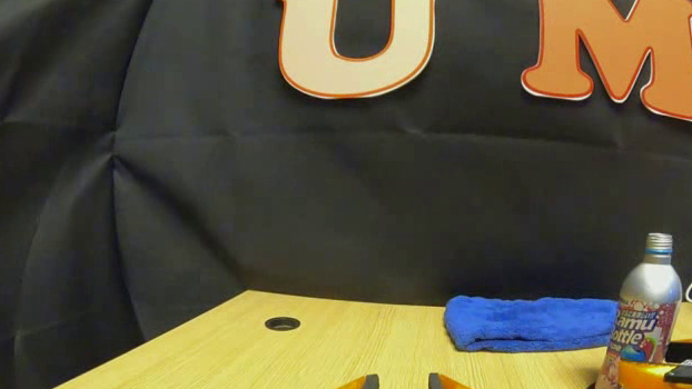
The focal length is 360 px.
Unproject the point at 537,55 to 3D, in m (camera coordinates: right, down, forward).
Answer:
(0.291, -0.263, 0.467)

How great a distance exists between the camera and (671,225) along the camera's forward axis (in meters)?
0.431

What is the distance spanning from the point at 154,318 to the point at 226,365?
393 millimetres

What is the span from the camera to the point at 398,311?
571mm

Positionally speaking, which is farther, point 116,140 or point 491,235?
point 116,140

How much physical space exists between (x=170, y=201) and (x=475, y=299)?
1.956 feet

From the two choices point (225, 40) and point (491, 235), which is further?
point (225, 40)

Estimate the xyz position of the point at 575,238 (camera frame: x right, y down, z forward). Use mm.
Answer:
(372, 74, 488)

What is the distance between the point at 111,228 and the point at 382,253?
1.774 feet

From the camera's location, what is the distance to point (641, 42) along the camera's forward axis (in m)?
0.390

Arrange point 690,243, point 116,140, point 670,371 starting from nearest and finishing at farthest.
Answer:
point 670,371
point 690,243
point 116,140

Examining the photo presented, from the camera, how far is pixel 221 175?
633 mm

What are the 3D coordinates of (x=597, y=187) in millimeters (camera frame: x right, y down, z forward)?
(397, -24, 465)

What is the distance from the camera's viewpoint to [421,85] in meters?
0.538

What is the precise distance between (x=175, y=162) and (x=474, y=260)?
58.2 cm

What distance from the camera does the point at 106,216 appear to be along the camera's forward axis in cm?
59.2

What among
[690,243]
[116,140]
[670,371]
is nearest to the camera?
[670,371]

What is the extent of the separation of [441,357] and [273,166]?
0.439 m

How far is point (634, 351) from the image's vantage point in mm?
209

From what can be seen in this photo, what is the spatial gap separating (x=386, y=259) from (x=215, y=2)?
690 millimetres

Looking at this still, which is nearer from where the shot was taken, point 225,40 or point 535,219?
point 535,219

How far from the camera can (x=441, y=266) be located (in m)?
0.565

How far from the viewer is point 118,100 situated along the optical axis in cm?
60.5
